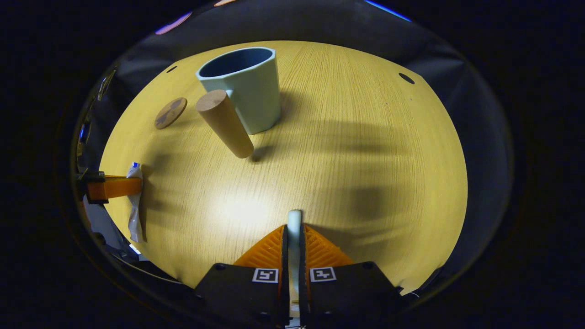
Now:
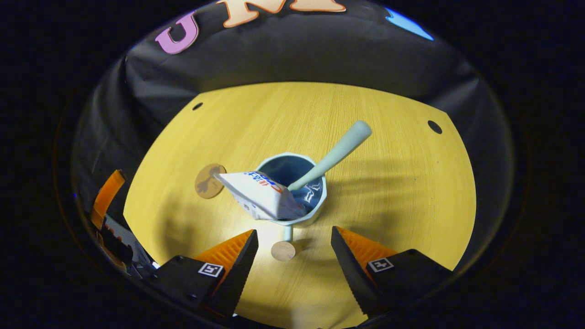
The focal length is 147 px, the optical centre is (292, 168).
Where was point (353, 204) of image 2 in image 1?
[309, 113]
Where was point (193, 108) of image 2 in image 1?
[167, 72]
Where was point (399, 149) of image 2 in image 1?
[362, 80]
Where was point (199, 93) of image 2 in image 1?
[176, 61]
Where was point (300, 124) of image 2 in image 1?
hidden
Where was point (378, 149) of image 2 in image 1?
[338, 77]
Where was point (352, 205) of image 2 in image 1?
[308, 113]
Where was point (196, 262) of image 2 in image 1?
on the gripper
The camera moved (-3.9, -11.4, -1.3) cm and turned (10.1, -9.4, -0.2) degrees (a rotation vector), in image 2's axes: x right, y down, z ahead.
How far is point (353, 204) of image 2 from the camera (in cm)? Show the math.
In image 1: (309, 113)
Lens distortion: too large to triangulate
Estimated depth ~ 20.6 cm
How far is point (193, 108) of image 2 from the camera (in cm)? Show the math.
In image 1: (167, 72)
Lens distortion: too large to triangulate
Estimated depth ~ 47.7 cm
